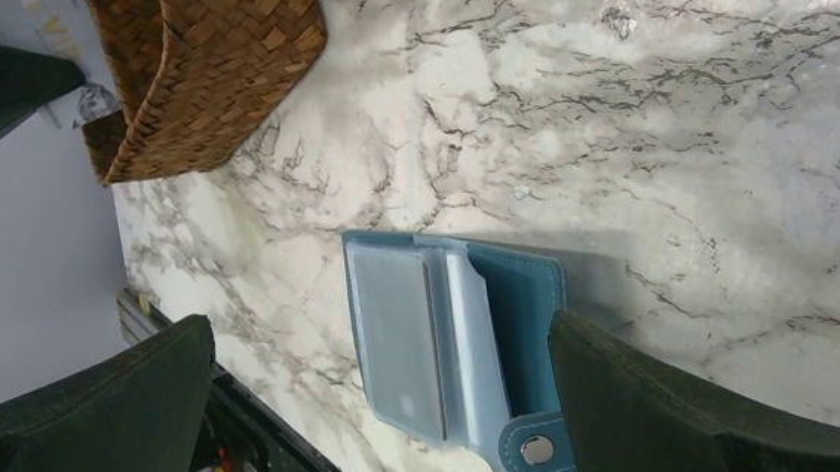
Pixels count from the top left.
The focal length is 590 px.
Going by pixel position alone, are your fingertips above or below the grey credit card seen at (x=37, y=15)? below
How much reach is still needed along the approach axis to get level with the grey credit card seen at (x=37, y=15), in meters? 0.235
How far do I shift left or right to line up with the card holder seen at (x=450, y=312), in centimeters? 2.7 right
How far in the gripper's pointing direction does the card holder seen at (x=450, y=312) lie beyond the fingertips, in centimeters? 6.2
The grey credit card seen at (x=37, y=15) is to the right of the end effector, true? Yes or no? no
